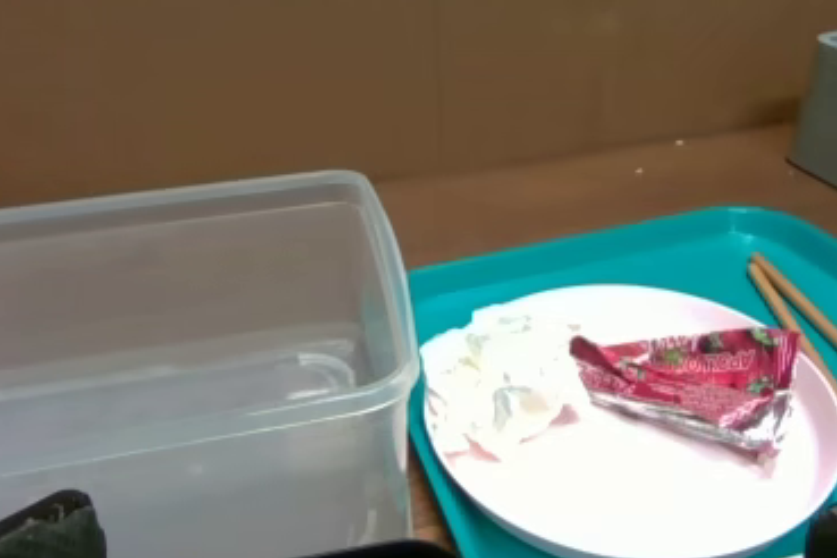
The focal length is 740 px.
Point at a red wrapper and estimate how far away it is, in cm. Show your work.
Position in the image: (706, 384)
Edge pixels: (579, 363), (787, 394)
Size in the image = √((787 − 579)² + (394 − 363)²) = 210 px
Actual size ≈ 9.2 cm
Depth = focal length × actual size ÷ size in the image = 740 × 9.2 ÷ 210 = 32.4 cm
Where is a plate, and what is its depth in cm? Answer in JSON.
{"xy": [624, 495], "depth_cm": 30.8}
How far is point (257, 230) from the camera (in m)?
0.362
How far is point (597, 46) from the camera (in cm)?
61.5
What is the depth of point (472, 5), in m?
0.570
